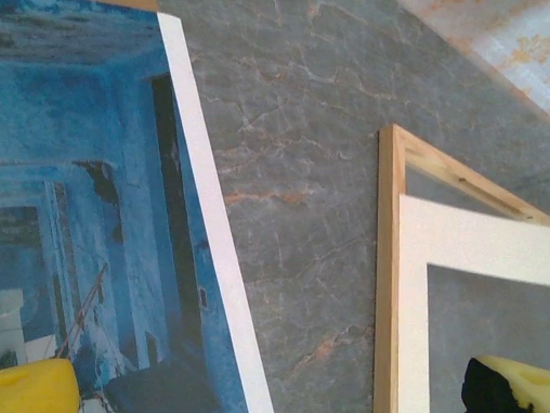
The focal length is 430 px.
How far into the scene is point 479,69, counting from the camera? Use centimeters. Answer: 51.2cm.
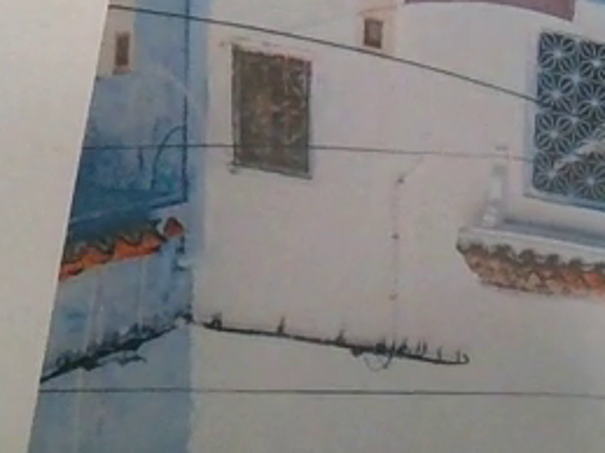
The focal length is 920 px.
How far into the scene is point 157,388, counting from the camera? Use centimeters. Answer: 10.6cm.
